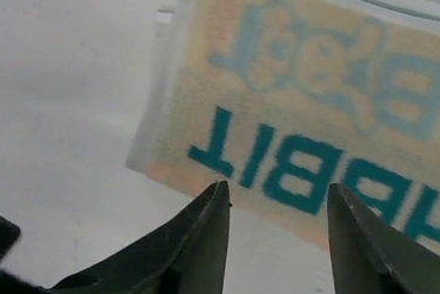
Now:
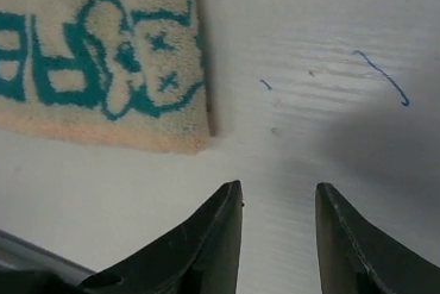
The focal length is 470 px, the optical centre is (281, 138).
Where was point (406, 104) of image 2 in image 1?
out of view
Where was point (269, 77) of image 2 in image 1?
out of view
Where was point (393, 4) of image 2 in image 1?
out of view
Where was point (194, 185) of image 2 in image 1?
out of view
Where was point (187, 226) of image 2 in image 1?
on the gripper
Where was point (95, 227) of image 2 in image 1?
out of view
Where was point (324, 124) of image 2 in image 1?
out of view
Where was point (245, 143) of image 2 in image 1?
out of view
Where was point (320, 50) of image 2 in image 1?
out of view
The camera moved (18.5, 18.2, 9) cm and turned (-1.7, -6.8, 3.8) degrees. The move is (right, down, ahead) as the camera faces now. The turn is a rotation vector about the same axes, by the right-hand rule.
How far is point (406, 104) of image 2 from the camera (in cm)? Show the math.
Same point in image 1: out of view, so can't triangulate
Depth ≈ 14.7 cm
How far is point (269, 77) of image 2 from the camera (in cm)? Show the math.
Same point in image 1: out of view, so can't triangulate
Depth ≈ 17.0 cm
